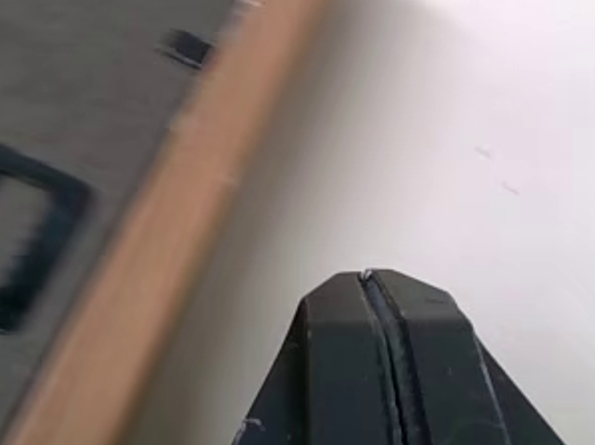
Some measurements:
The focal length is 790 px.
### Say the depth of pixel x=410, y=192.
A) 6.6 centimetres
B) 13.5 centimetres
B

### What's the z-distance of pixel x=348, y=358 from the camera?
A) 7.1 centimetres
B) 12.7 centimetres
C) 4.0 centimetres
A

### Determine whether pixel x=138, y=206 is positioned at a distance of less than 5 centimetres from the camera.
A) Yes
B) No
B

### Taking depth into account, what's the distance between pixel x=410, y=192 and pixel x=102, y=50?
A) 2.4 centimetres
B) 5.5 centimetres
C) 3.6 centimetres
D) 8.4 centimetres
B

### depth from camera for pixel x=102, y=50
A) 16.9 centimetres
B) 11.6 centimetres
C) 8.0 centimetres
B

### please estimate depth for pixel x=430, y=196
A) 7.6 centimetres
B) 4.3 centimetres
C) 13.5 centimetres
D) 2.4 centimetres
C

### If I'm looking through this camera, how far away is pixel x=388, y=154?
A) 13.8 centimetres
B) 6.9 centimetres
A

### Distance of pixel x=504, y=134 from camera < 20 centimetres?
A) Yes
B) No
A

